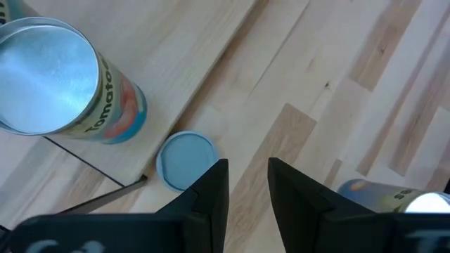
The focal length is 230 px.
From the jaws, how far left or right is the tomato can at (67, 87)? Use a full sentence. The lateral shift required before the jaws line up with the tomato can at (67, 87) is 102 millimeters left.
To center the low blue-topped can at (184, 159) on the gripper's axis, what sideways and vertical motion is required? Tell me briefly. You'd move 56 millimeters left and 60 millimeters down.
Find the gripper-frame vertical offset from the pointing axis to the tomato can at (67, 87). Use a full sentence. Relative to where the jaws point in the wrist view, the tomato can at (67, 87) is 33 millimeters up.
